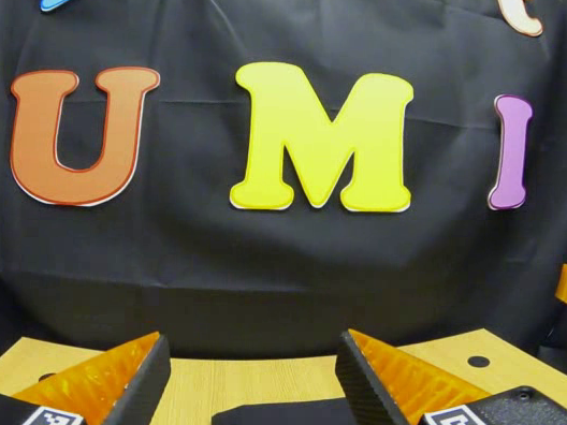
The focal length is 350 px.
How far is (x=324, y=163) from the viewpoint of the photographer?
57.7 cm

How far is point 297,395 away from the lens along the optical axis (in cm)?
51.1

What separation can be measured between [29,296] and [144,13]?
2.173 ft

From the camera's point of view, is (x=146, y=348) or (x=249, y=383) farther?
(x=249, y=383)

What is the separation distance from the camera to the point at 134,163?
1.722 ft

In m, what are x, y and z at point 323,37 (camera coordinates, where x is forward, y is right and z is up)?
(0.553, 0.080, 0.364)

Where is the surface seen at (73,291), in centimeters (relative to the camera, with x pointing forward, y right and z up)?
(53.5, -38.4, -17.0)

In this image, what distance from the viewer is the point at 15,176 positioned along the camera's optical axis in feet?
1.601

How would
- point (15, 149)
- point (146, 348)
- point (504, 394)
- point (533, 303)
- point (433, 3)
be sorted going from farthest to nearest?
point (533, 303) > point (433, 3) > point (15, 149) > point (146, 348) > point (504, 394)

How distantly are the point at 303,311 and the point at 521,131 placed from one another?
66.7 centimetres

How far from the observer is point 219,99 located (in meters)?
0.536

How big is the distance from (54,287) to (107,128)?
351mm

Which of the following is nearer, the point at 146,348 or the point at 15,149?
the point at 146,348

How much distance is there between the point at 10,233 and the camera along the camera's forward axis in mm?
497

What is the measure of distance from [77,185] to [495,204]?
2.745 ft

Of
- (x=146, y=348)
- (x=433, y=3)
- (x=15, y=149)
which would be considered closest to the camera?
(x=146, y=348)

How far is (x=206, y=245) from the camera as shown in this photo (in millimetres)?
562

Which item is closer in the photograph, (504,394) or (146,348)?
(504,394)

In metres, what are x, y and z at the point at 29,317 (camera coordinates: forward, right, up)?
(0.531, -0.512, -0.251)

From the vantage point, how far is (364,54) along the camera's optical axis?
22.36 inches

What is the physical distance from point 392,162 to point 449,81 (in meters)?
0.250

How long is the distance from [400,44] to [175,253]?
0.617 m

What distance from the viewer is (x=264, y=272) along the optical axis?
0.586 m
